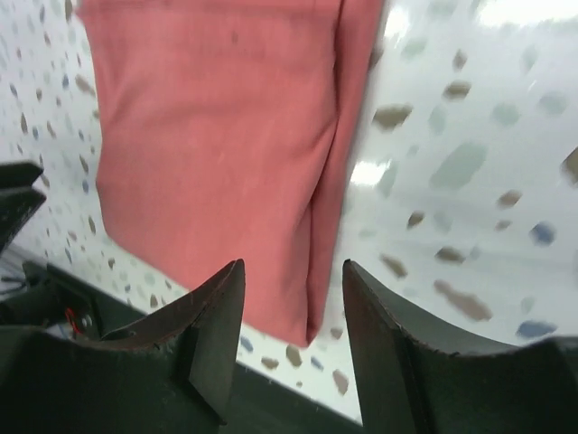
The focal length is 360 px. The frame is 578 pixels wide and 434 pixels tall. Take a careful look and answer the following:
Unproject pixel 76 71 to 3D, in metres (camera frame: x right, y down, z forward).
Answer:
(-0.197, -0.135, 0.314)

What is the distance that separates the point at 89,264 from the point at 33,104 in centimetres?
18.9

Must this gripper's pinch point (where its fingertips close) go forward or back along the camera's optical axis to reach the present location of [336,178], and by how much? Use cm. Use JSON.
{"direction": "forward", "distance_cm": 4.8}

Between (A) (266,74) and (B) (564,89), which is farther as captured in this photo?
(A) (266,74)

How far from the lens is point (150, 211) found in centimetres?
28.4

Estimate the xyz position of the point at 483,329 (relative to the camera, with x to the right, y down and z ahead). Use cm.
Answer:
(9.8, 5.6, 18.4)

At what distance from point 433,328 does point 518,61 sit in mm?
124

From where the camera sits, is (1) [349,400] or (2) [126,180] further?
(2) [126,180]

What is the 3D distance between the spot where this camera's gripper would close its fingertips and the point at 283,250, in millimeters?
63

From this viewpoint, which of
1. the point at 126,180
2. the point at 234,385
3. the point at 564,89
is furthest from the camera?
the point at 234,385

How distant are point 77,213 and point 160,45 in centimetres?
26.0

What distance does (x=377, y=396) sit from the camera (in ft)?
0.28

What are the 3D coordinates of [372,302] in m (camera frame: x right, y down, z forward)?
(0.020, 0.021, 0.094)

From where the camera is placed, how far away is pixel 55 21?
0.31 m

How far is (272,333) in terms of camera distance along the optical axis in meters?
0.24

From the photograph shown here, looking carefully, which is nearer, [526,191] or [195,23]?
[526,191]

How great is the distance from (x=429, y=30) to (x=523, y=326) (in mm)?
146

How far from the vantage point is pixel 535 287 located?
163 millimetres

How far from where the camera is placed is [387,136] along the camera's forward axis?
179 mm

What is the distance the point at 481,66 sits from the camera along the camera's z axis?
14.7 centimetres

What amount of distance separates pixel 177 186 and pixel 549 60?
0.744 ft

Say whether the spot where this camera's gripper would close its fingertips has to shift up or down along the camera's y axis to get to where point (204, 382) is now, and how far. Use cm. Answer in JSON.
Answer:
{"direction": "down", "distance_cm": 1.9}

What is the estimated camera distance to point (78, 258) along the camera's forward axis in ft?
1.46

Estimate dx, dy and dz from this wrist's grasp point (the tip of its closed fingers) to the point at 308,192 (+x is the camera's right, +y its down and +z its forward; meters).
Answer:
(0.008, -0.035, 0.048)

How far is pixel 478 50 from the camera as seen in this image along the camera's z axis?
0.15 metres

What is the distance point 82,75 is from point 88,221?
159 mm

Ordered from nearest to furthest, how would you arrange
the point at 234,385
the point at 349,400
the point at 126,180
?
the point at 349,400 < the point at 126,180 < the point at 234,385
